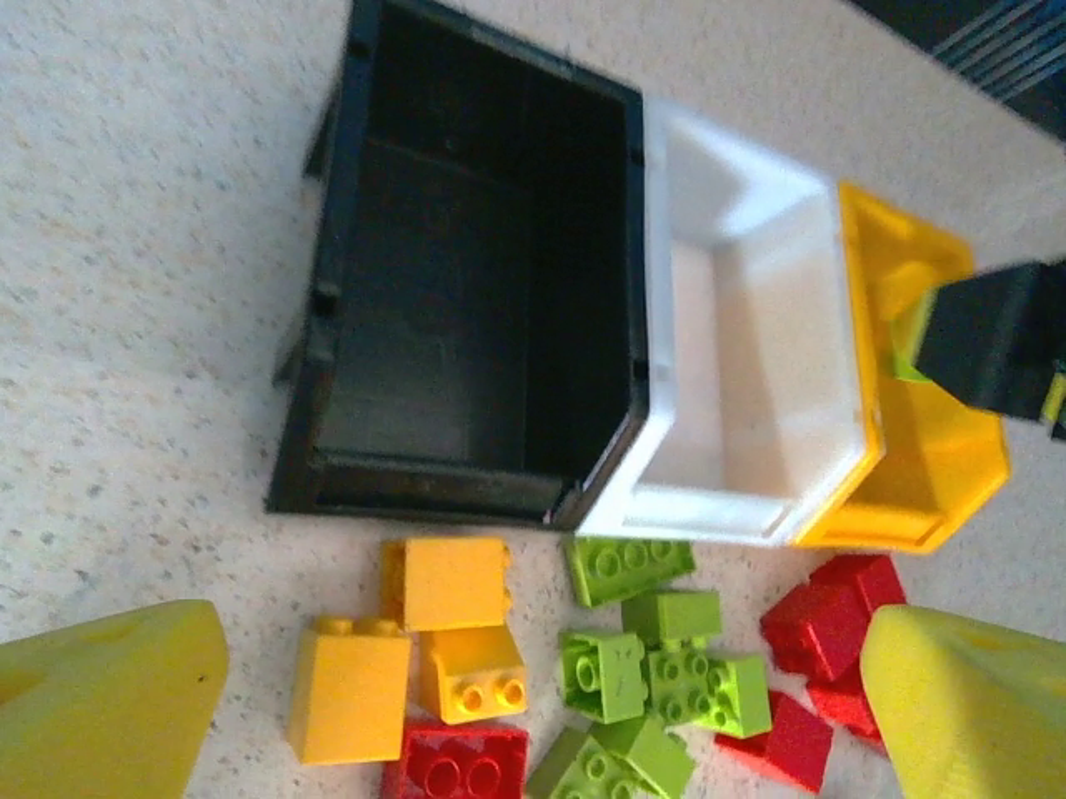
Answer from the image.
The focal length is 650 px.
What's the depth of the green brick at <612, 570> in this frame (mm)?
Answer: That's 291mm.
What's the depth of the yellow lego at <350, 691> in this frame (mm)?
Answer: That's 208mm.
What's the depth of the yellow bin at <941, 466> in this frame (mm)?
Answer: That's 360mm.
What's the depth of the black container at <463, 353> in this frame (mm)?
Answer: That's 287mm.
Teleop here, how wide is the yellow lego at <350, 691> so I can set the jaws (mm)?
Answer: About 37mm.
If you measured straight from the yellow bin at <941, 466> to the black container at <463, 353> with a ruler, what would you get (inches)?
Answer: About 11in.
